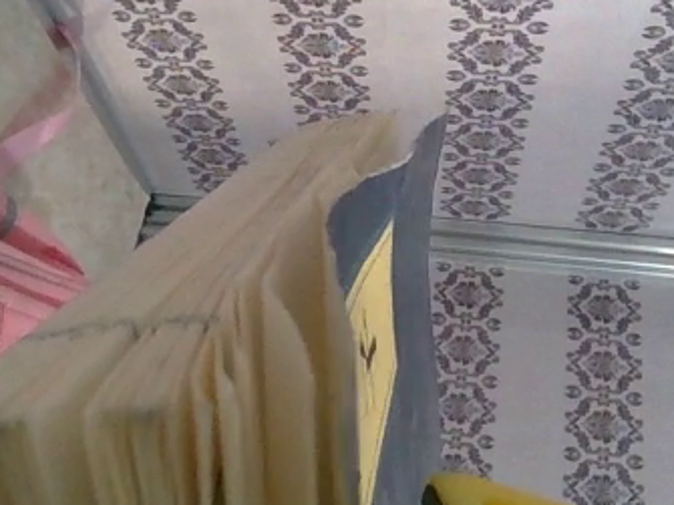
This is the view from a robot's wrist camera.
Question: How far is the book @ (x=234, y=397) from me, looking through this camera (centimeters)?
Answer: That's 6.0 centimeters.

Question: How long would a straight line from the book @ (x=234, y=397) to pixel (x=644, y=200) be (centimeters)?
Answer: About 76.8 centimeters.

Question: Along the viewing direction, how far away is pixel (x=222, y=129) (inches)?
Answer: Pixel (x=222, y=129) sits about 29.9 inches away.

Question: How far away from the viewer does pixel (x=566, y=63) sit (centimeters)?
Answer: About 60.7 centimeters from the camera.

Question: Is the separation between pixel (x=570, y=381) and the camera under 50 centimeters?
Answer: no

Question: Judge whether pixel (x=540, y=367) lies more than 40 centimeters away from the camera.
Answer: yes

